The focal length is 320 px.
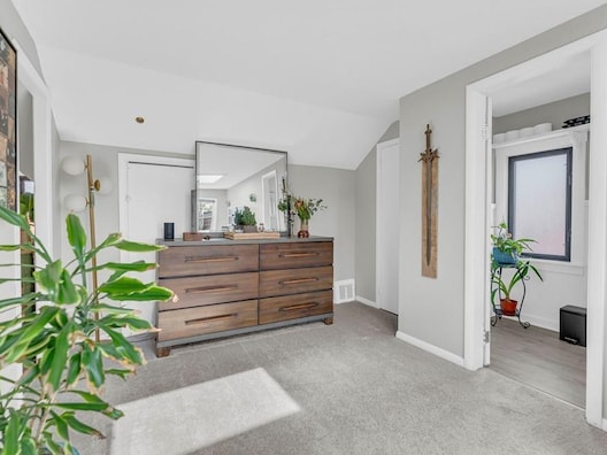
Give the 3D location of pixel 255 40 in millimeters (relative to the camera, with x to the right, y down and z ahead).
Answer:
(-333, -1307, 2220)

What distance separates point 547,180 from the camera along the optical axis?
3633 mm

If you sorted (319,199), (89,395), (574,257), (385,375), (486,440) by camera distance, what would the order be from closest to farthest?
(89,395) → (486,440) → (385,375) → (574,257) → (319,199)

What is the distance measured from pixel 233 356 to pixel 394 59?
282 cm

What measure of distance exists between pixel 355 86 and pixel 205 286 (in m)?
2.36

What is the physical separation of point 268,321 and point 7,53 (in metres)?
2.79

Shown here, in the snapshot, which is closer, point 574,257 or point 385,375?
point 385,375

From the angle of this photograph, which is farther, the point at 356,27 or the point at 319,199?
the point at 319,199

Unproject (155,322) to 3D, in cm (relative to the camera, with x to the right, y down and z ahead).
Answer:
(-157, 101, 344)

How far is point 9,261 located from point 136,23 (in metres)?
1.57

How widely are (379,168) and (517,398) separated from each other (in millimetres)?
2937

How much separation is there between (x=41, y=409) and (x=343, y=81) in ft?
9.58

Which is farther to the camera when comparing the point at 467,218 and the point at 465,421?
the point at 467,218

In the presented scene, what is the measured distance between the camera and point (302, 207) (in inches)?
151

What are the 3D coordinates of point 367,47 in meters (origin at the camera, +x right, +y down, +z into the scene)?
(0.47, -1.32, 2.32)

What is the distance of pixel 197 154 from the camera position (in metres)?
3.50

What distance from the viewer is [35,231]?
248 cm

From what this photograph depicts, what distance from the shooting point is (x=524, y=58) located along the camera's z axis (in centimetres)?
224

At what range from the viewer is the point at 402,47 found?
2.32 metres

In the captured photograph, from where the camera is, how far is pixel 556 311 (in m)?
3.50

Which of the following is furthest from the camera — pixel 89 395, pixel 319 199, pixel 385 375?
pixel 319 199

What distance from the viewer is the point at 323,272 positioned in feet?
12.2

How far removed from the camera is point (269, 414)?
2034 millimetres
